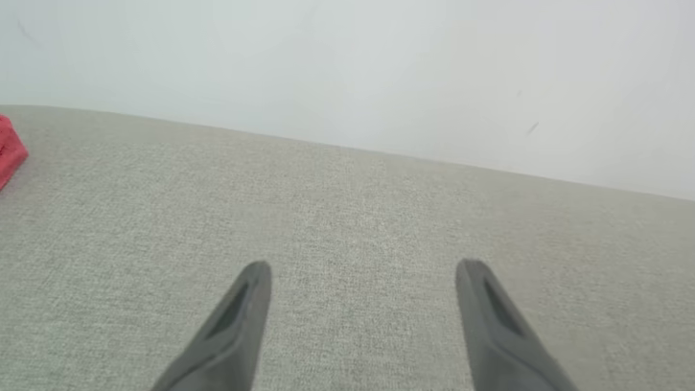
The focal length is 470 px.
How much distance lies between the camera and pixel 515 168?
0.59 metres

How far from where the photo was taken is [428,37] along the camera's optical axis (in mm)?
525

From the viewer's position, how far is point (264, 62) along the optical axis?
20.98 inches

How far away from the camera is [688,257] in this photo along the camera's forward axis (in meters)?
0.31

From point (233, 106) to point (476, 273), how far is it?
1.628 feet

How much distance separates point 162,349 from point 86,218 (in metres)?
0.11

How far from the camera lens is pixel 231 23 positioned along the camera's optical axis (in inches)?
20.29

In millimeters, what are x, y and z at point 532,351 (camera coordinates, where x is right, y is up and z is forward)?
(32, -26, 75)

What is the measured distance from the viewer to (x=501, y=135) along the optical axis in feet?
1.88

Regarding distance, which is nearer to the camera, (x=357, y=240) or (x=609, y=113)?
(x=357, y=240)

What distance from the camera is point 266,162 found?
34.1 centimetres

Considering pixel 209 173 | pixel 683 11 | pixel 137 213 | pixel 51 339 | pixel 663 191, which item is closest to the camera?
pixel 51 339

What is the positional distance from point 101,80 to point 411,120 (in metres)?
0.35

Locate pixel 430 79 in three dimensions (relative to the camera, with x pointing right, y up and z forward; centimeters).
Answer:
(9.4, 13.0, 54.2)

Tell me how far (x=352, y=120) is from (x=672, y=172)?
0.42m

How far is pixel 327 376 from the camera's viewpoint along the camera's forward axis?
175 mm

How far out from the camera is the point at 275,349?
18.3cm

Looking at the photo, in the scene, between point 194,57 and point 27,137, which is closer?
point 27,137

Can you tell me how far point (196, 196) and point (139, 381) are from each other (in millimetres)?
134

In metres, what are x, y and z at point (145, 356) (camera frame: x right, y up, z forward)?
(-0.079, -0.062, 0.173)

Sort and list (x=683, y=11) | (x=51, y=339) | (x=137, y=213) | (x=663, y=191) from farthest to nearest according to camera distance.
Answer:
(x=663, y=191)
(x=683, y=11)
(x=137, y=213)
(x=51, y=339)

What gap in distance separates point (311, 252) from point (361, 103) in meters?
0.34
